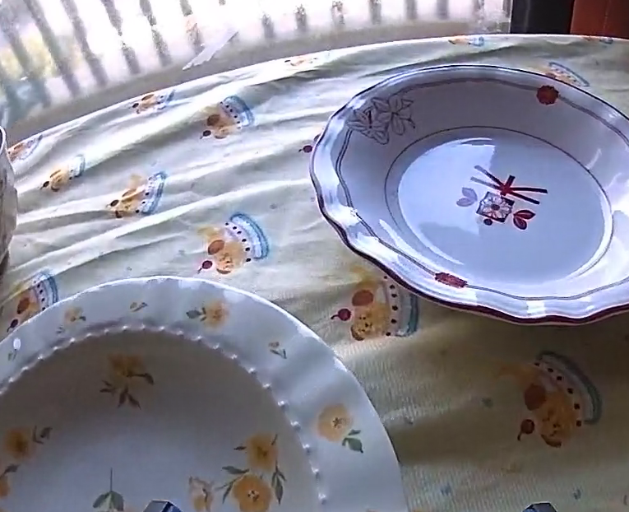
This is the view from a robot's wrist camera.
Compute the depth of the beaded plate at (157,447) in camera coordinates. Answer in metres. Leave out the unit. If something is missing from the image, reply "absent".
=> 0.179
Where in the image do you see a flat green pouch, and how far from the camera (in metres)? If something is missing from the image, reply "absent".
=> absent
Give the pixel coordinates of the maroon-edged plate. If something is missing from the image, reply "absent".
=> (502,199)
